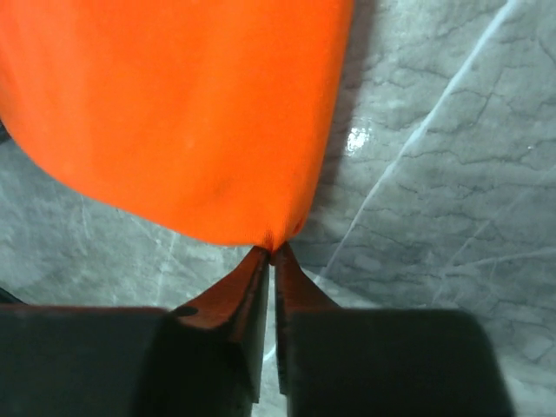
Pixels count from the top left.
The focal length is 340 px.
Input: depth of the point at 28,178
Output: About 24.8 centimeters
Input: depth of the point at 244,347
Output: About 7.1 centimeters
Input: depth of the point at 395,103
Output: About 10.3 centimeters
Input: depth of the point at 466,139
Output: About 9.8 centimeters
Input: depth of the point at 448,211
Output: About 10.9 centimeters
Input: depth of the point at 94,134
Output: About 14.2 centimeters
